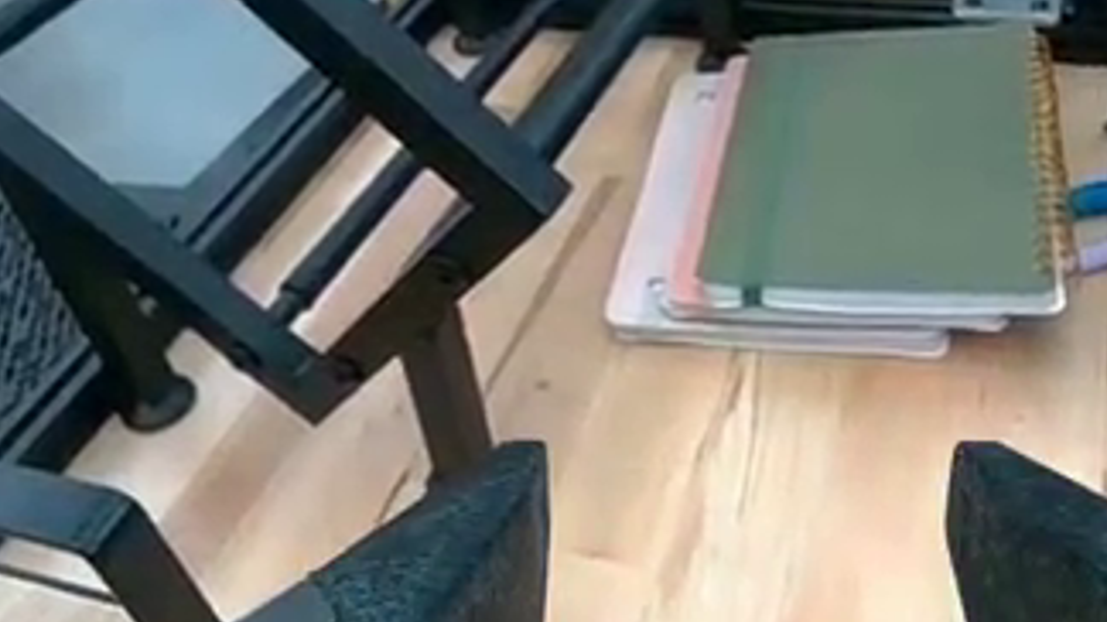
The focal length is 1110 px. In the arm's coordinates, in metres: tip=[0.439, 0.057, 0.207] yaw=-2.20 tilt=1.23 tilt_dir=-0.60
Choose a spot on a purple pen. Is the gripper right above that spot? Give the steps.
Purple pen: pixel (1101, 254)
Spot straight below the gripper: below the picture
Offset right in the picture ≈ 0.146 m
Offset up in the picture ≈ 0.272 m
Picture right, in the arm's axes = (cos(yaw), sin(yaw)) = (cos(-2.20), sin(-2.20)) = (-0.589, -0.808)
Picture up, in the arm's axes = (-sin(yaw), cos(yaw)) = (0.808, -0.589)
Move = offset right × picture right + offset up × picture up = 0.146 × (-0.589, -0.808) + 0.272 × (0.808, -0.589) = (0.134, -0.278) m
Target = tip + move = (0.439, 0.057) + (0.134, -0.278) = (0.573, -0.221) m
Length of the move = √(0.134² + (-0.278)²) = 0.309 m
Lined up (within 0.02 m)? 0.309 ≥ 0.02, so no
